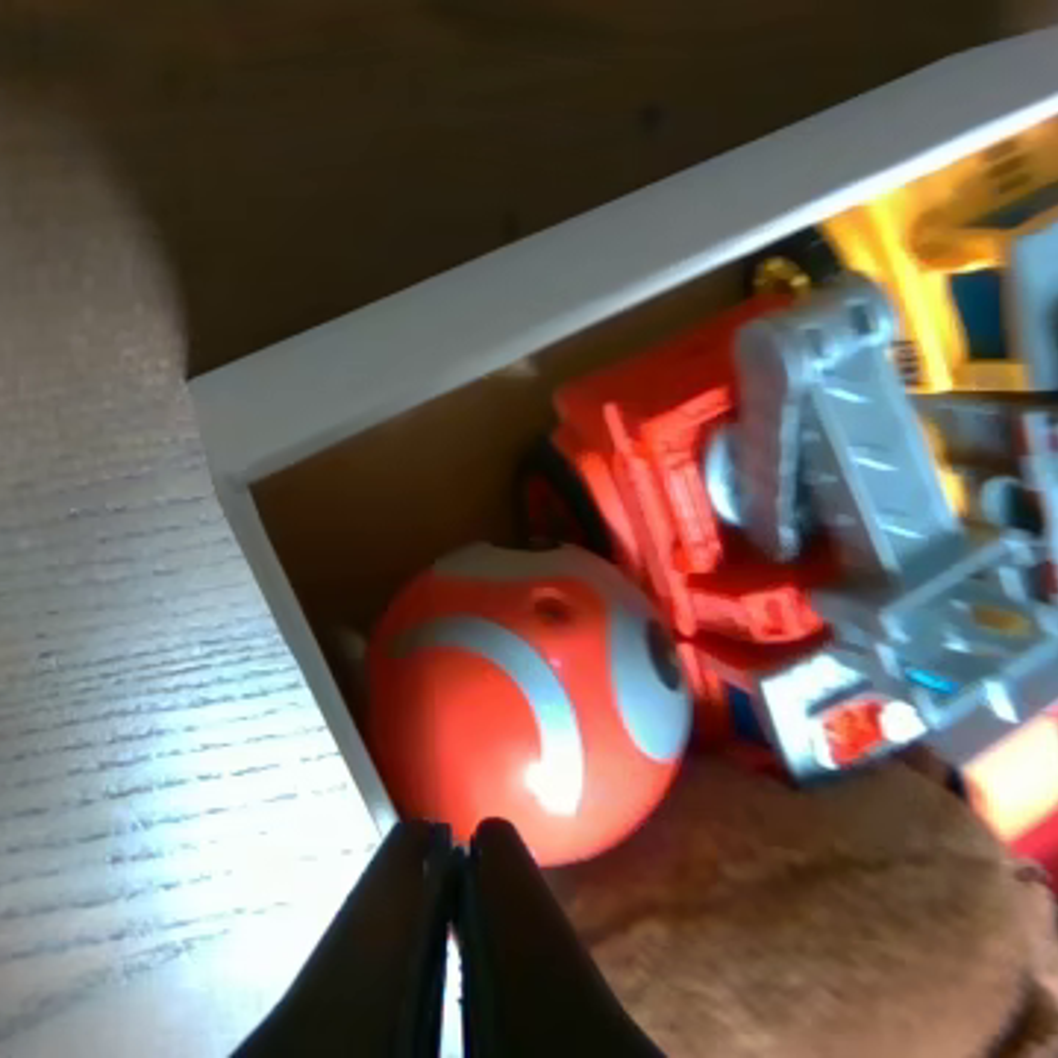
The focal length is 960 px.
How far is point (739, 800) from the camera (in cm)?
16.9
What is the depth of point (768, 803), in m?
0.168
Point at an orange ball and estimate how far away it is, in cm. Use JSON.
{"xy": [530, 689], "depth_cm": 14.8}
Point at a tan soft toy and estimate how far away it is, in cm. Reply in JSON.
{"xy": [818, 924], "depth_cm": 15.6}
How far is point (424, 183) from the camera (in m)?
0.191
